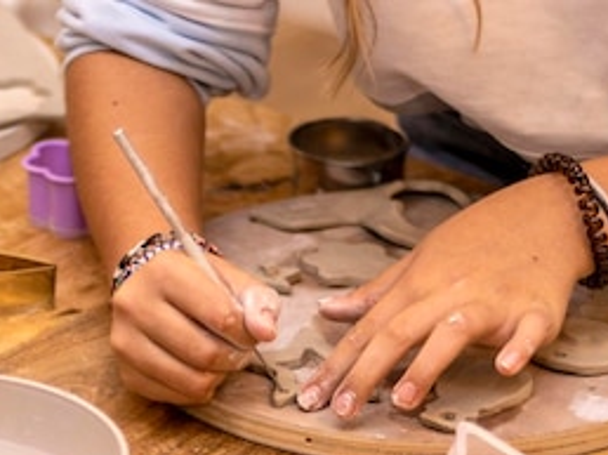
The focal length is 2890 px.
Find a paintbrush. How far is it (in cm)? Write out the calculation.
Pixel: (184, 234)
Edges: (116, 130), (281, 390)
Apparent span = sqrt((281 - 116)**2 + (390 - 130)**2) = 308 px
True span ~ 13.3 cm
Depth = focal length * true span / apparent span = 2890 * 13.3 / 308 = 124.8 cm
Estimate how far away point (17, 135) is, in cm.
153.1
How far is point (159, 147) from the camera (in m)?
1.39
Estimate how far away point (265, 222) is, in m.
1.42
